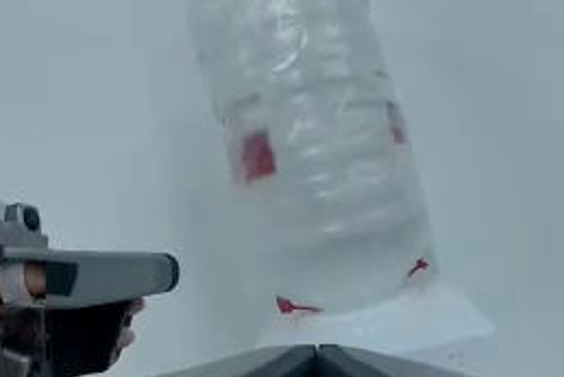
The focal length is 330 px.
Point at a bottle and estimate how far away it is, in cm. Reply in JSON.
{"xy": [301, 144], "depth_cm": 37.3}
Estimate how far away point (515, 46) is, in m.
0.61
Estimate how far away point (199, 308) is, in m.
0.63
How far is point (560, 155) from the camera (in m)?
0.61
